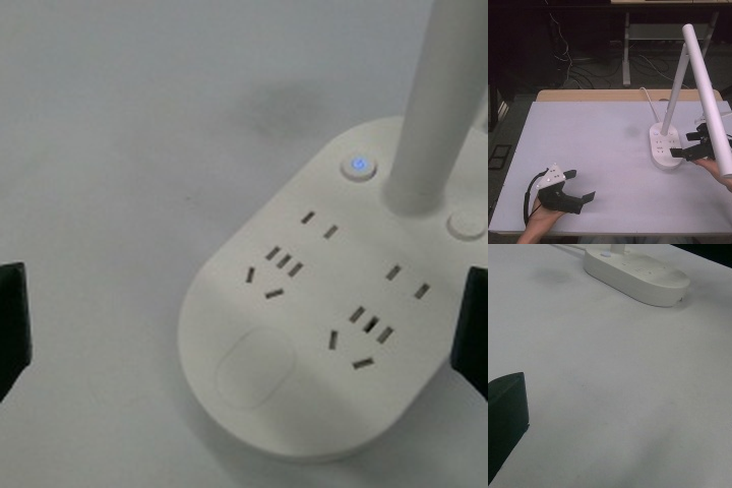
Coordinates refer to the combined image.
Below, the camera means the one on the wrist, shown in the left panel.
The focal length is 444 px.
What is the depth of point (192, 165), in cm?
27.2
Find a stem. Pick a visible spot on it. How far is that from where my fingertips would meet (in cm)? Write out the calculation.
Where the fingertips would meet: at (229, 269), depth: about 11.2 cm
Stem: at (458, 92), depth: about 13.4 cm
Ahead = object depth - fingertip depth = 13.4 - 11.2 = 2.2 cm
Right of the fingertips: about 7.2 cm
Down from the fingertips: about -5.3 cm
Straight-line distance = sqrt(ahead^2 + right^2 + down^2) = sqrt(2.2^2 + 7.2^2 + (-5.3)^2) = 9.2 cm
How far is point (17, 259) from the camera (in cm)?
26.7
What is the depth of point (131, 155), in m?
0.287
